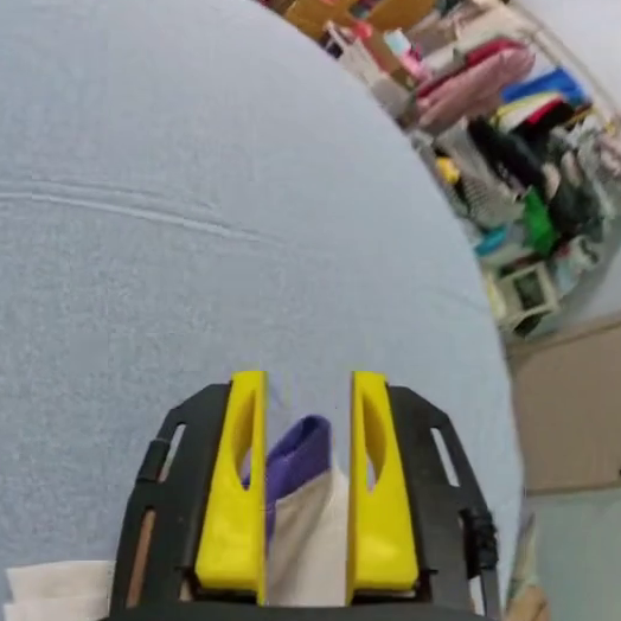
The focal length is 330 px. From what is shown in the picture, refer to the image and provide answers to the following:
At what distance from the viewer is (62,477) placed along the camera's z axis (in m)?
0.11

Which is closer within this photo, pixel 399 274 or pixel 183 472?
pixel 183 472

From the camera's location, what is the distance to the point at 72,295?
0.15 metres

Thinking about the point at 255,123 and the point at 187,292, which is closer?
the point at 187,292

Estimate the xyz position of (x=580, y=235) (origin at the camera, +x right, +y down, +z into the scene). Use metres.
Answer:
(1.324, -0.442, 1.351)

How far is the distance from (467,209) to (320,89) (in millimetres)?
1080

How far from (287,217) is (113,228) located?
0.14 m

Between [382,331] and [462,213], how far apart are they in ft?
3.94

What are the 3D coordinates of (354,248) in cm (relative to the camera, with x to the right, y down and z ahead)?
(4.2, -6.0, 32.1)

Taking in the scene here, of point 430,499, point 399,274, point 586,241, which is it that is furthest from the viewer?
point 586,241

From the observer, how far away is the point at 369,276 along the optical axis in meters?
0.32

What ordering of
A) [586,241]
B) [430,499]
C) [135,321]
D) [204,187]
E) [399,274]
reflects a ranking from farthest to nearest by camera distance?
[586,241], [399,274], [204,187], [135,321], [430,499]

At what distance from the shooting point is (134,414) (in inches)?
5.76

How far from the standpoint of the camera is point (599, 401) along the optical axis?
59.65 inches

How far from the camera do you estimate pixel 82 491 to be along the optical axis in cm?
11.4

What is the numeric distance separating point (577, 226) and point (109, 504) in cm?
189.5

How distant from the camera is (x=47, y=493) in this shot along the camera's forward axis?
4.10 inches

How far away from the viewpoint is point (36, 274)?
139 mm

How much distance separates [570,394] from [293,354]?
2.23 metres

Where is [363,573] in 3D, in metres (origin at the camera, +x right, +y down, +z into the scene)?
(0.011, 0.052, 0.052)

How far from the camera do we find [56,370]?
0.426ft

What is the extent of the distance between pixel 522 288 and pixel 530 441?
3.430ft

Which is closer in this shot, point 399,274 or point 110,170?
point 110,170
